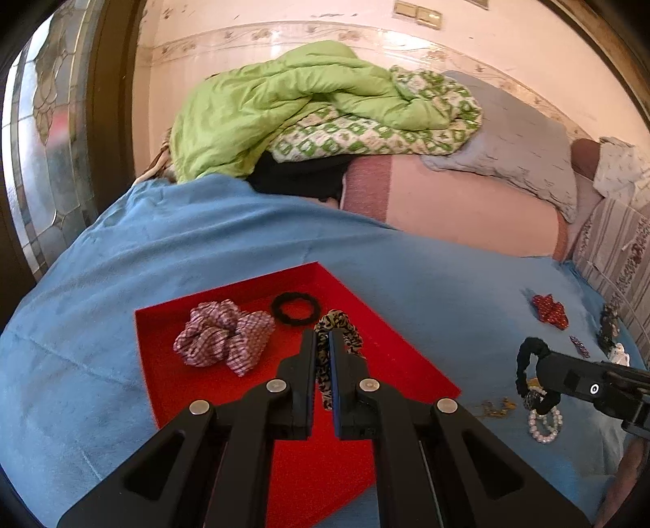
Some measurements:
Need the farther of the red tray and the checked pink scrunchie located at [219, 332] from the camera.
A: the red tray
B: the checked pink scrunchie
Answer:
B
Hey, how wide's the black scrunchie located at [292, 295]?
A: 11 cm
B: 6 cm
Answer:
B
